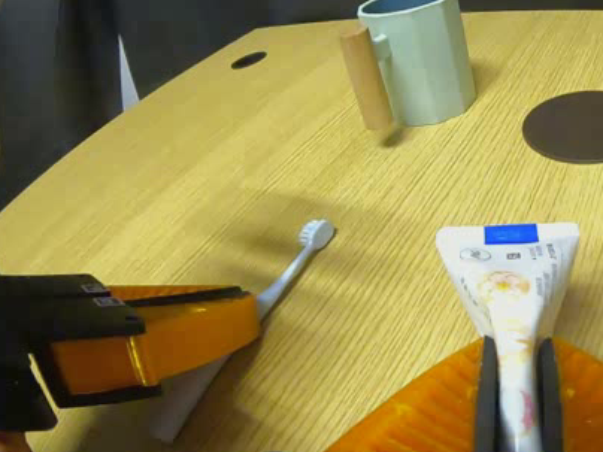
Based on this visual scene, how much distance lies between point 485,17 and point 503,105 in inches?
8.30

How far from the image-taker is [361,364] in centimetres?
20.8

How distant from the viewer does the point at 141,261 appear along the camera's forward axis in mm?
342

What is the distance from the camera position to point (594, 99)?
0.266m

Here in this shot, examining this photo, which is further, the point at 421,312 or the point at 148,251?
the point at 148,251

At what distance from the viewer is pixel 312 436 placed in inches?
7.57

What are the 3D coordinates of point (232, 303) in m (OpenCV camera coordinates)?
(-0.035, 0.041, 0.226)

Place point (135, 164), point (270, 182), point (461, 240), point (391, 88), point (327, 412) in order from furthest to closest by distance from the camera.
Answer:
point (135, 164) → point (270, 182) → point (391, 88) → point (327, 412) → point (461, 240)

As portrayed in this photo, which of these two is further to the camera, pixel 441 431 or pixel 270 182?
pixel 270 182

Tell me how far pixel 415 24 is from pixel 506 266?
204 mm

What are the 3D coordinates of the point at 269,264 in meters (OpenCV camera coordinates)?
(-0.020, 0.026, 0.284)

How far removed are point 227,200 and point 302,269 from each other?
11.0 cm

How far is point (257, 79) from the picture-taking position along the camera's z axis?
51.7 centimetres

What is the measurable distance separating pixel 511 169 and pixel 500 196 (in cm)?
2.5

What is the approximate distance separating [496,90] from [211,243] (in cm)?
24.4

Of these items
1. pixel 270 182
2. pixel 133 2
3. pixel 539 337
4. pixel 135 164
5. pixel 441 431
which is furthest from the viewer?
pixel 133 2

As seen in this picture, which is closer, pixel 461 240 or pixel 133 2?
pixel 461 240

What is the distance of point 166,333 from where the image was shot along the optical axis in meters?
0.188

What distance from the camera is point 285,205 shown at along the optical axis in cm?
32.1

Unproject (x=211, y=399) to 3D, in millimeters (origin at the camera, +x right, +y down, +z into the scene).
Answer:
(-55, 98, 229)

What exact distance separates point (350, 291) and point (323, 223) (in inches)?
2.17

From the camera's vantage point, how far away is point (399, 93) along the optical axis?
313 millimetres

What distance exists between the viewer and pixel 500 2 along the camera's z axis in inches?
16.88
